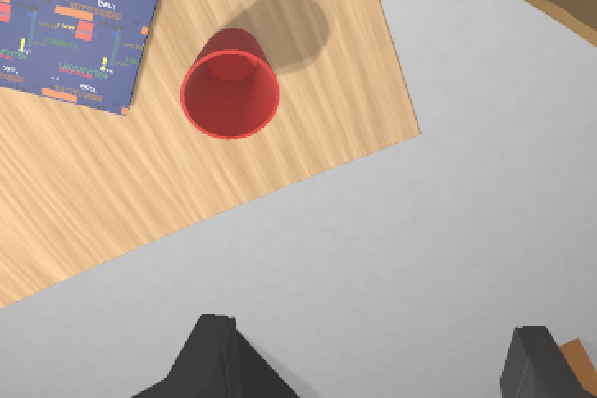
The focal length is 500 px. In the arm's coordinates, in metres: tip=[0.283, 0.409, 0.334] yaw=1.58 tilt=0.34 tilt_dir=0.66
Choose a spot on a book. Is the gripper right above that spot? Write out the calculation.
Book: pixel (69, 12)
Where the gripper would land: (283, 4)
Offset right in the image ≈ -0.190 m
Offset up in the image ≈ 0.019 m
Image right, in the arm's axes = (cos(yaw), sin(yaw)) = (cos(1.58), sin(1.58)) = (-0.009, 1.000)
Image up, in the arm's axes = (-sin(yaw), cos(yaw)) = (-1.000, -0.009)
Move = offset right * image right + offset up * image up = -0.190 * (-0.009, 1.000) + 0.019 * (-1.000, -0.009) = (-0.017, -0.190) m
Goal = tip + move = (0.283, 0.409) + (-0.017, -0.190) = (0.266, 0.219) m
Distance to move = sqrt((-0.017)^2 + (-0.190)^2) = 0.191 m
Lined up (within 0.02 m)? 0.191 >= 0.02, so no
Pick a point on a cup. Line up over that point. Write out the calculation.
Cup: pixel (230, 87)
Where the gripper would land: (283, 4)
Offset right in the image ≈ -0.051 m
Offset up in the image ≈ -0.073 m
Image right, in the arm's axes = (cos(yaw), sin(yaw)) = (cos(1.58), sin(1.58)) = (-0.009, 1.000)
Image up, in the arm's axes = (-sin(yaw), cos(yaw)) = (-1.000, -0.009)
Move = offset right * image right + offset up * image up = -0.051 * (-0.009, 1.000) + (-0.073) * (-1.000, -0.009) = (0.073, -0.050) m
Goal = tip + move = (0.283, 0.409) + (0.073, -0.050) = (0.356, 0.359) m
Distance to move = sqrt(0.073^2 + (-0.050)^2) = 0.088 m
Lined up already (within 0.02 m)? 0.088 >= 0.02, so no
